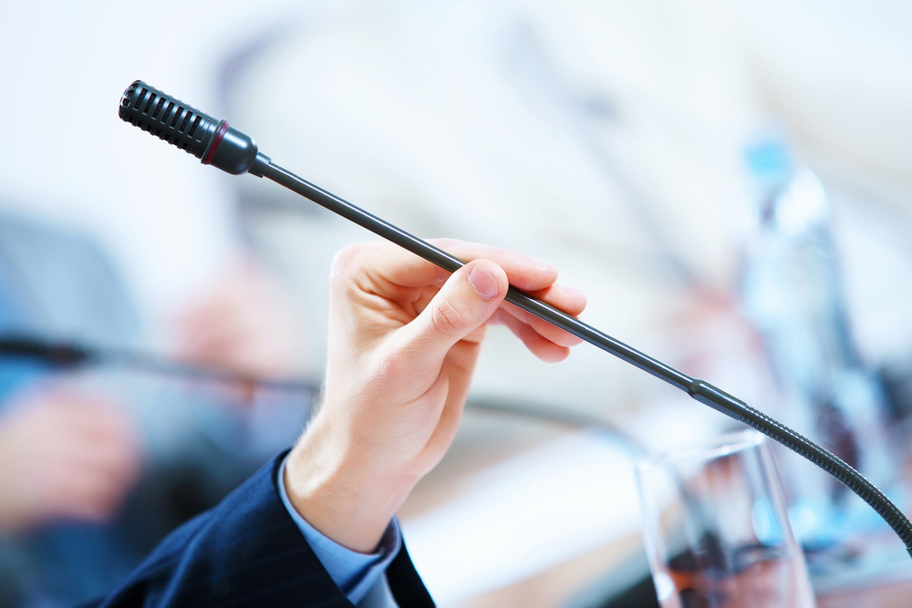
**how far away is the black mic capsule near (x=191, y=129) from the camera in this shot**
35.3 centimeters.

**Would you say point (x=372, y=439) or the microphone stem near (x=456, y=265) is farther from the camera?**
Point (x=372, y=439).

